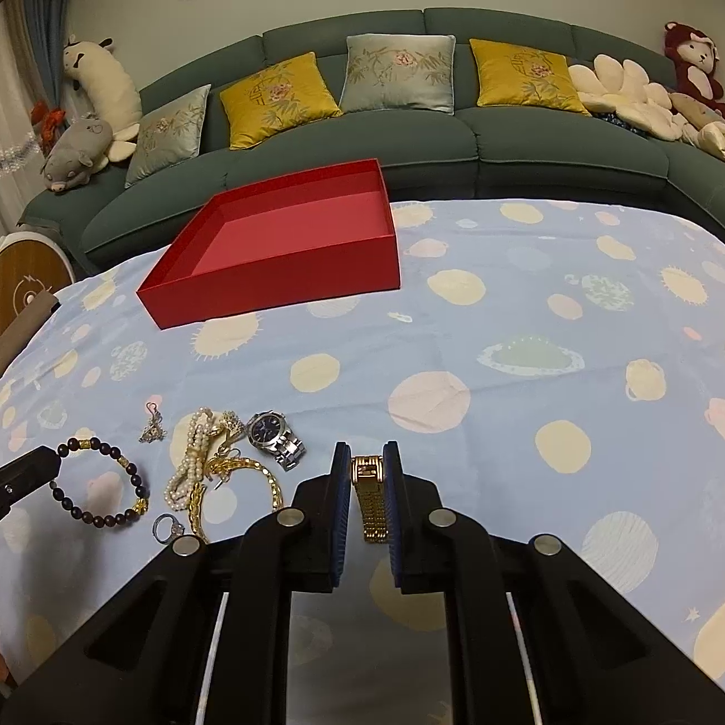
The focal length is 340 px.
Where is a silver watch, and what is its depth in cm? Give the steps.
Position in the image: (270, 434)
Edge pixels: (265, 452), (287, 423)
Apparent size = sqrt((287 - 265)**2 + (452 - 423)**2) = 36 px
True size ~ 2.0 cm
Depth = focal length * true size / apparent size = 340 * 2.0 / 36 = 18.9 cm
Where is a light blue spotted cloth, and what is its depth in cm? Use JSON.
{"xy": [586, 373], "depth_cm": 19.3}
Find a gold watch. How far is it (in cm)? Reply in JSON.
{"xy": [366, 477], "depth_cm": 12.0}
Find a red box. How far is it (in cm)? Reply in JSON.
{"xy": [310, 235], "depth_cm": 37.2}
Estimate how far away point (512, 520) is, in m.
0.146
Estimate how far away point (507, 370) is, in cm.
20.7
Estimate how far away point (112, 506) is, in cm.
17.7
